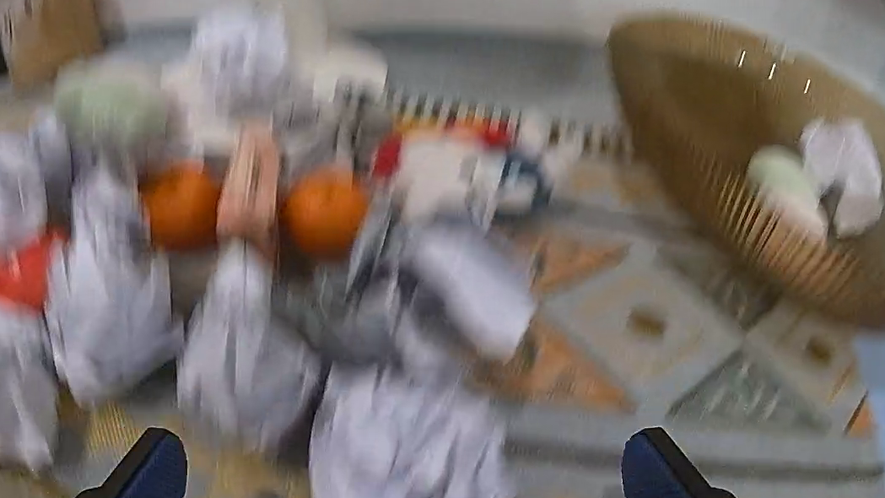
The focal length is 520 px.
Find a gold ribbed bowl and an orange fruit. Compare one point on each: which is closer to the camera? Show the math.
Gold ribbed bowl: pixel (706, 90), depth ≈ 28.8 cm
Orange fruit: pixel (326, 205), depth ≈ 19.0 cm
Compare the depths: 19.0 < 28.8
Closer: orange fruit
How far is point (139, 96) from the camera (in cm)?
17.2
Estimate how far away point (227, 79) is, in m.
0.241
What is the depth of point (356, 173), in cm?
22.5
